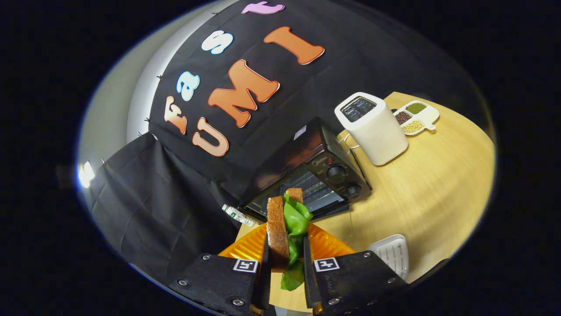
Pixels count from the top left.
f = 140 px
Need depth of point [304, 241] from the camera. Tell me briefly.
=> The depth of point [304, 241] is 9.5cm.
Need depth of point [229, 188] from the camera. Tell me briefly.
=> Measured from the camera, point [229, 188] is 108.3cm away.
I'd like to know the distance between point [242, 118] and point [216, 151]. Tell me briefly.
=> As the crow flies, point [242, 118] to point [216, 151] is 34.0cm.
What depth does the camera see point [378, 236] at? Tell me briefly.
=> The estimated depth of point [378, 236] from the camera is 20.8cm.
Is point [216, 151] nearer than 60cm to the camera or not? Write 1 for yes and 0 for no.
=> 0
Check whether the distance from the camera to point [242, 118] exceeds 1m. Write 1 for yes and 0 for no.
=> 0
